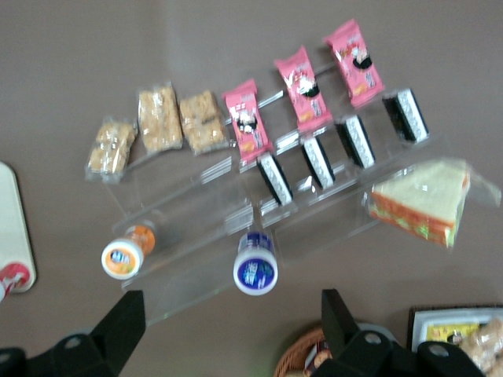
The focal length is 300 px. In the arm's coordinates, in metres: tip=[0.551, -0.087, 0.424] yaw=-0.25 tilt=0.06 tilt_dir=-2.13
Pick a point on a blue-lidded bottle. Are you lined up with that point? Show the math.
Blue-lidded bottle: pixel (255, 268)
Going straight down, the gripper lands at: (254, 175)
Error right in the picture ≈ 0.004 m
Error up in the picture ≈ -0.083 m
Picture right, in the arm's axes = (cos(yaw), sin(yaw)) = (cos(-0.25), sin(-0.25)) = (0.969, -0.247)
Picture up, in the arm's axes = (-sin(yaw), cos(yaw)) = (0.247, 0.969)
Move = error right × picture right + error up × picture up = 0.004 × (0.969, -0.247) + (-0.083) × (0.247, 0.969) = (-0.017, -0.081) m
New position = tip + move = (0.551, -0.087) + (-0.017, -0.081) = (0.534, -0.168) m
Distance to move = √((-0.017)² + (-0.081)²) = 0.083 m
Lined up (within 0.02 m)? 0.083 ≥ 0.02, so no
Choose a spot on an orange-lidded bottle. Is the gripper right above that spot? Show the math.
Orange-lidded bottle: pixel (125, 254)
Going straight down, the gripper lands at: (254, 175)
Error right in the picture ≈ -0.182 m
Error up in the picture ≈ -0.087 m
Picture right, in the arm's axes = (cos(yaw), sin(yaw)) = (cos(-0.25), sin(-0.25)) = (0.969, -0.247)
Picture up, in the arm's axes = (-sin(yaw), cos(yaw)) = (0.247, 0.969)
Move = error right × picture right + error up × picture up = -0.182 × (0.969, -0.247) + (-0.087) × (0.247, 0.969) = (-0.198, -0.039) m
New position = tip + move = (0.551, -0.087) + (-0.198, -0.039) = (0.353, -0.126) m
Distance to move = √((-0.198)² + (-0.039)²) = 0.202 m
Lined up (within 0.02 m)? 0.202 ≥ 0.02, so no
